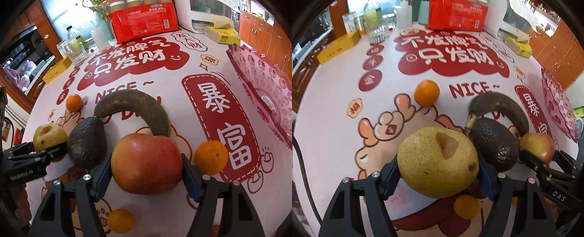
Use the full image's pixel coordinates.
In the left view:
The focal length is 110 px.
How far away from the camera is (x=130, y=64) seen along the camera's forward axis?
25.6 cm

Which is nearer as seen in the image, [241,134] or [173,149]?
[173,149]

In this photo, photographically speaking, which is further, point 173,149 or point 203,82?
point 203,82

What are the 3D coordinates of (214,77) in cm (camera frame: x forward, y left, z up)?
(18.6, -14.3, 10.0)

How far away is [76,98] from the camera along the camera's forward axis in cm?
19.2

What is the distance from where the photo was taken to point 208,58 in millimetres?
220

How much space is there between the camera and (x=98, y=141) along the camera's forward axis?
131mm

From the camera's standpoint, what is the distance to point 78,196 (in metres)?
0.052

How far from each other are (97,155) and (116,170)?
2.01 inches

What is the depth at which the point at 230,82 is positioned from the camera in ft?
0.571

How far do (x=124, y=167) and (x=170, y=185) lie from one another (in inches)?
1.64

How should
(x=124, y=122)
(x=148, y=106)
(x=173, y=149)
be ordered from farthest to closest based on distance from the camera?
(x=124, y=122) > (x=148, y=106) > (x=173, y=149)

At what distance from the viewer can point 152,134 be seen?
155 mm

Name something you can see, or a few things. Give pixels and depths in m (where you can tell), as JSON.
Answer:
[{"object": "tissue box", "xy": [222, 35]}, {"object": "red package", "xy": [144, 21]}, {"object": "pear", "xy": [49, 136]}, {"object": "red apple", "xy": [146, 160], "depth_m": 0.080}, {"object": "pink scalloped plate", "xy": [264, 76]}, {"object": "blackened banana", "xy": [135, 107], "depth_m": 0.157}]

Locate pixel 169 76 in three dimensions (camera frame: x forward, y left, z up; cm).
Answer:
(20.5, -4.7, 9.7)

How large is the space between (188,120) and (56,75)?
0.631 meters

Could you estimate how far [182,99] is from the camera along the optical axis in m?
0.174

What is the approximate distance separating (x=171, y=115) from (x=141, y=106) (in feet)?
0.156
